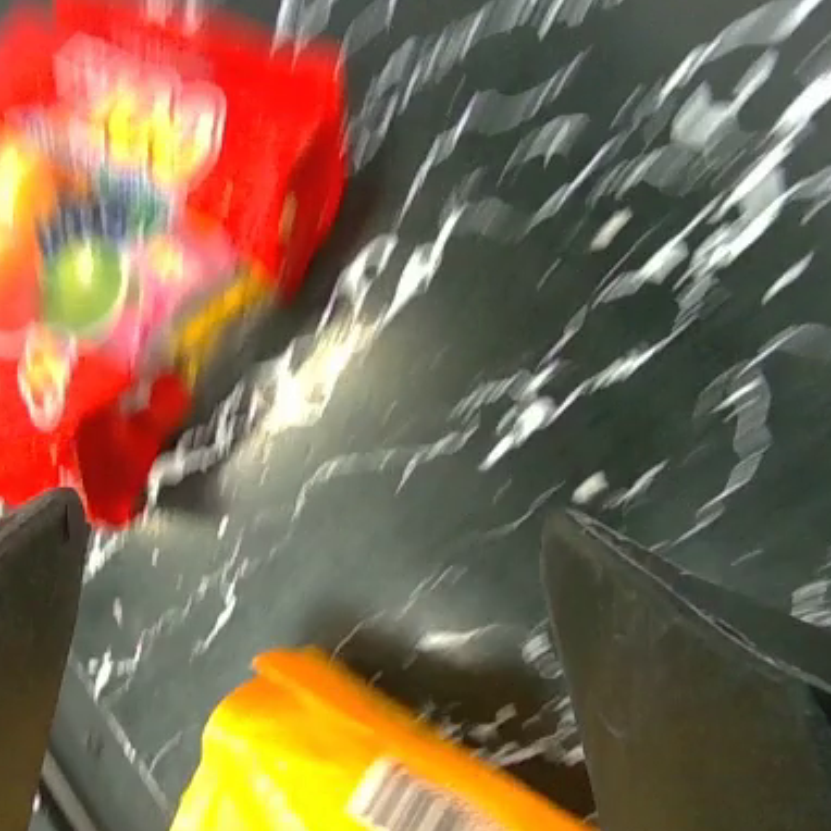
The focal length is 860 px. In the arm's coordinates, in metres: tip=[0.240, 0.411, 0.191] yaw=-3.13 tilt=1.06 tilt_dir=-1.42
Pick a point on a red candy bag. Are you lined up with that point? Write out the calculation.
Red candy bag: at (127, 185)
Going straight down, the gripper lands at: (417, 547)
Gap right in the picture ≈ -0.087 m
Gap up in the picture ≈ 0.119 m
Picture right, in the arm's axes = (cos(yaw), sin(yaw)) = (cos(-3.13), sin(-3.13)) = (-1.000, -0.012)
Picture up, in the arm's axes = (-sin(yaw), cos(yaw)) = (0.012, -1.000)
Move = gap right × picture right + gap up × picture up = -0.087 × (-1.000, -0.012) + 0.119 × (0.012, -1.000) = (0.088, -0.118) m
Target = tip + move = (0.240, 0.411) + (0.088, -0.118) = (0.328, 0.293) m
Length of the move = √(0.088² + (-0.118)²) = 0.147 m
Lined up (within 0.02 m)? 0.147 ≥ 0.02, so no
